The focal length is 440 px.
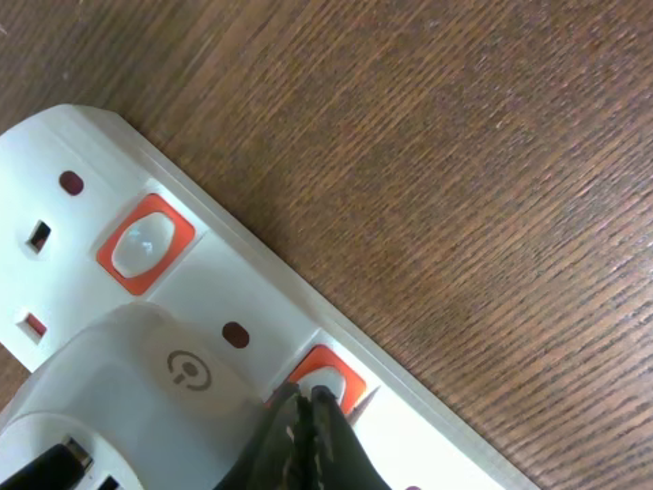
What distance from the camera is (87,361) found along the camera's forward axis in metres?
0.08

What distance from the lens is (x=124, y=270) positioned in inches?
4.19

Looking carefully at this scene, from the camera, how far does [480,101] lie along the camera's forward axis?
10.8 cm

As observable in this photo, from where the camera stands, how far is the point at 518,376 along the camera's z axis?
0.12 meters

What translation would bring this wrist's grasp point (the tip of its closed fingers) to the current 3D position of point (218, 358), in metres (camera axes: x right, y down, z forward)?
(-0.021, -0.008, 0.009)

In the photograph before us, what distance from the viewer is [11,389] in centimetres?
15.7

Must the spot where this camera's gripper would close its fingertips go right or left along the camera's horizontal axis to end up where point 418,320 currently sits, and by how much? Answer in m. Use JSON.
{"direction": "right", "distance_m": 0.029}

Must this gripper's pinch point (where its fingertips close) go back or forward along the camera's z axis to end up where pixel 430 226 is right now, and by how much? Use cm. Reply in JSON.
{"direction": "forward", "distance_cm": 2.0}

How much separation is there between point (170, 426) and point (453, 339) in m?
0.07

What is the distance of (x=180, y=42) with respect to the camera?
0.12 metres

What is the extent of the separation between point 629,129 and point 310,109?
75mm

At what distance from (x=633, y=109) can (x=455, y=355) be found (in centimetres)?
7.1

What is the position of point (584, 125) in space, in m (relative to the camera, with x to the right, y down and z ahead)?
(0.059, -0.027, 0.104)

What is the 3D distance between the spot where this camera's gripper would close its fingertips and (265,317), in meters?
0.02

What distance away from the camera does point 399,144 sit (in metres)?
0.11

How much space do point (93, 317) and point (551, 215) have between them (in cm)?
11.6

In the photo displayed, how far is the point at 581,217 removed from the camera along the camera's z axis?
10.7 cm

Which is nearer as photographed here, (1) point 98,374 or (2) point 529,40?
(1) point 98,374

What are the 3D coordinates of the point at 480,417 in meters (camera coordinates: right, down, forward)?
(0.041, 0.046, 0.120)

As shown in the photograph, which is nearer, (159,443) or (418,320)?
(159,443)

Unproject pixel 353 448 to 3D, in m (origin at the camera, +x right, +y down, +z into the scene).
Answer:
(0.004, 0.030, 0.066)

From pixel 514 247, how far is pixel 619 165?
1.14 inches

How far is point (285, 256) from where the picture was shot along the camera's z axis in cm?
12.4

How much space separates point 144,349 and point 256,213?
54 mm
